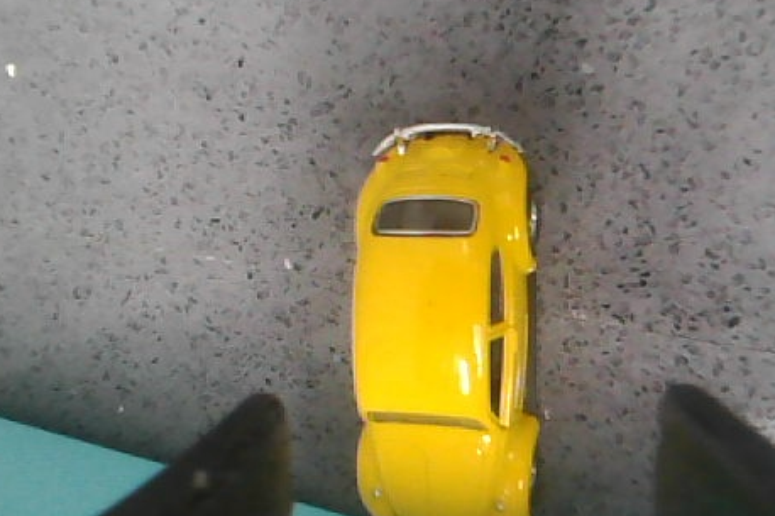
**sideways and vertical correction to aim the gripper at the yellow beetle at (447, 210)?**
0.3 cm to the left, then 1.0 cm up

**How far forward is the yellow beetle, measured from the fingertips along where the gripper points?**
9.6 cm

